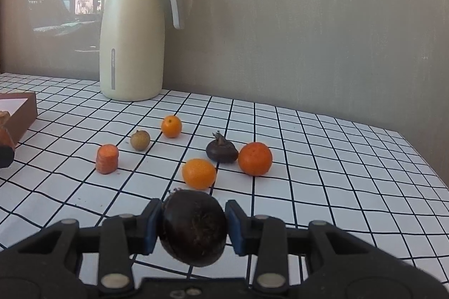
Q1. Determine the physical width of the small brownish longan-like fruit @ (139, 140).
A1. 1.1 inches

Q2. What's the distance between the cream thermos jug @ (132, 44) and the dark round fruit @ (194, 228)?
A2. 16.8 inches

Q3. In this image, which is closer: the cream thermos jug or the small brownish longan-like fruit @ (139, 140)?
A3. the small brownish longan-like fruit

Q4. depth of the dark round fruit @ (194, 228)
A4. 4.5 inches

